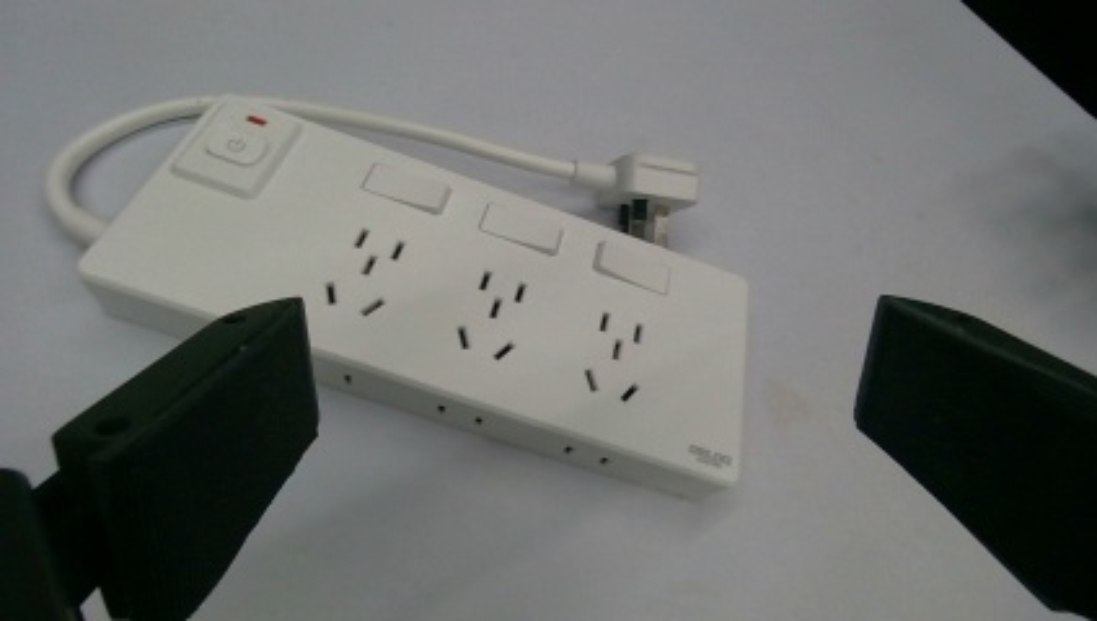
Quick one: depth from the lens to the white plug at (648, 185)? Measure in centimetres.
22.3 centimetres
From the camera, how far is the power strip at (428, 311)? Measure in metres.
0.183 metres
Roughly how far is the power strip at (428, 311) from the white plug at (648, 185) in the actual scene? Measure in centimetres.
10.2 centimetres
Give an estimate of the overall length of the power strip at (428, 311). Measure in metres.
0.254 metres
